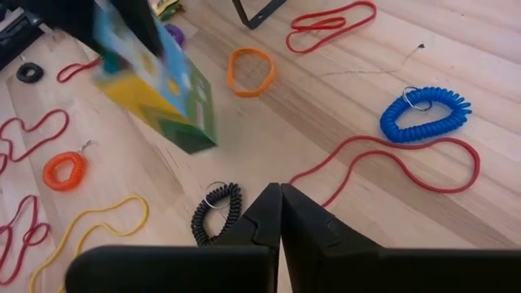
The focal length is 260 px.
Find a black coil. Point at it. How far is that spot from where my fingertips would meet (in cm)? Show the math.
Where the fingertips would meet: pixel (284, 193), depth ≈ 10.9 cm
Black coil: pixel (229, 190), depth ≈ 22.1 cm
Forward = object depth - fingertip depth = 22.1 - 10.9 = 11.2 cm
Right of the fingertips ≈ -3.5 cm
Down from the fingertips ≈ 1.7 cm
Straight-line distance = sqrt(forward^2 + right^2 + down^2) = sqrt(11.2^2 + (-3.5)^2 + 1.7^2) = 11.9 cm
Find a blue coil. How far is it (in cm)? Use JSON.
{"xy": [429, 94], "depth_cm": 19.8}
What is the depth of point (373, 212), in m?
0.186
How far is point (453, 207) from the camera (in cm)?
17.1
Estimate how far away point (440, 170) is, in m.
0.182
